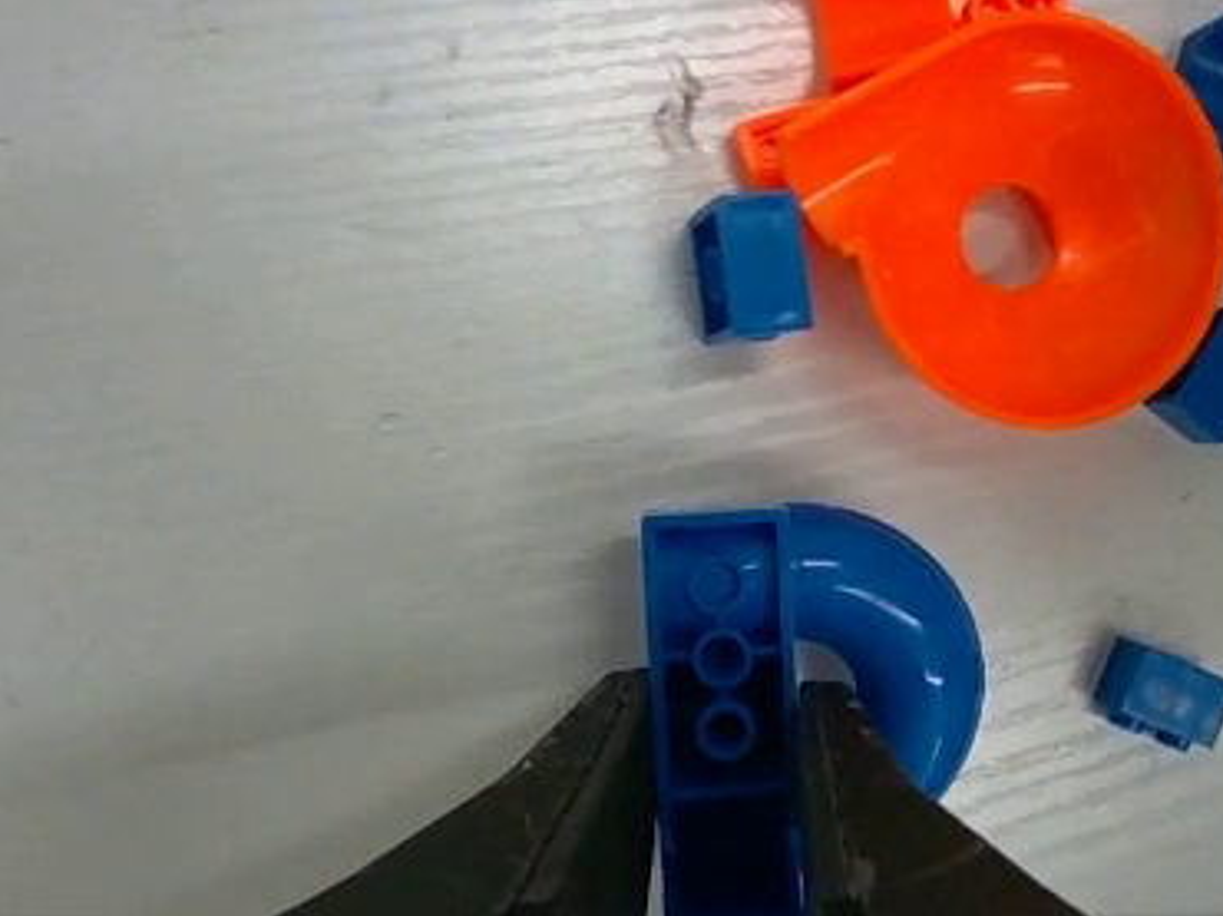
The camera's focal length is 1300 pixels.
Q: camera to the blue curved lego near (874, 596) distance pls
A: 14.9 cm
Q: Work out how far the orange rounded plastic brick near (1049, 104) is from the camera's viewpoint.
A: 15.3 cm
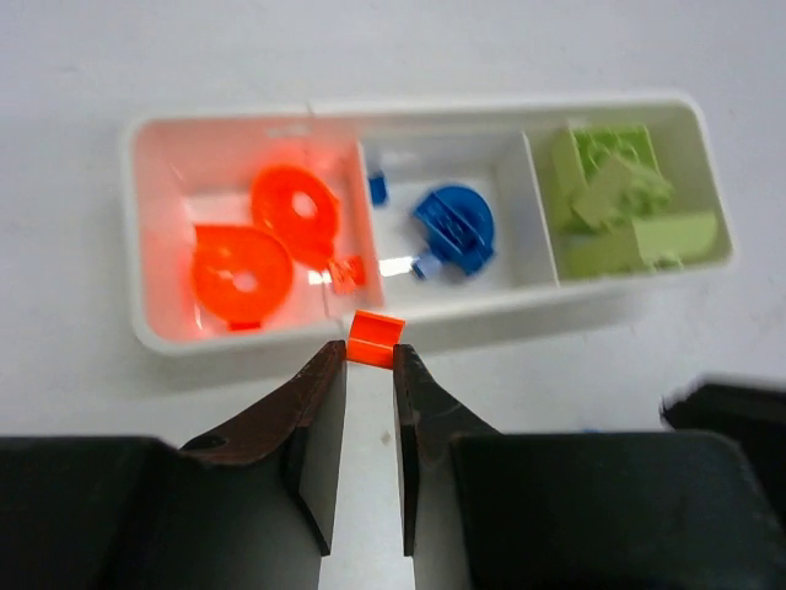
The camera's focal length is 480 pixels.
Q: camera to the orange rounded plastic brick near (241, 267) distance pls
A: 22.9 cm
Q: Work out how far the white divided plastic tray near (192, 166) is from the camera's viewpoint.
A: 22.3 cm
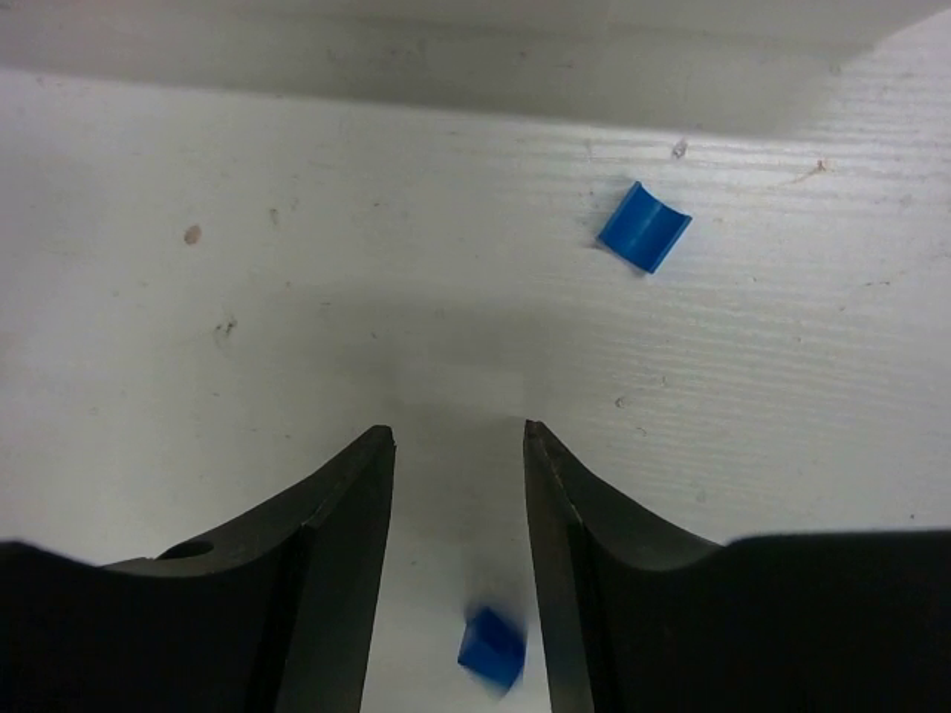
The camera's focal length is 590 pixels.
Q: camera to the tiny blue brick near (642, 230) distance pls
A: 14.1 cm
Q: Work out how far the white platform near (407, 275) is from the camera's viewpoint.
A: 15.4 cm
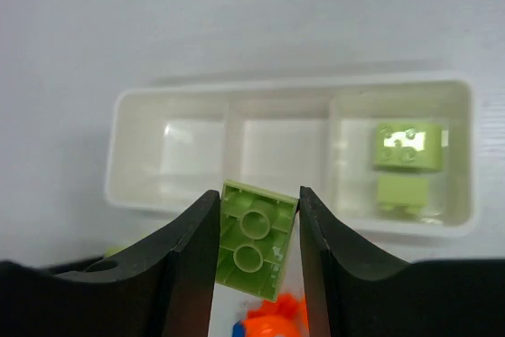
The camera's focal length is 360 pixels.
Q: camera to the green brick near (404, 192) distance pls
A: 23.7 cm
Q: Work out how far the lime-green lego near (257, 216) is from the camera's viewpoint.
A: 14.6 cm
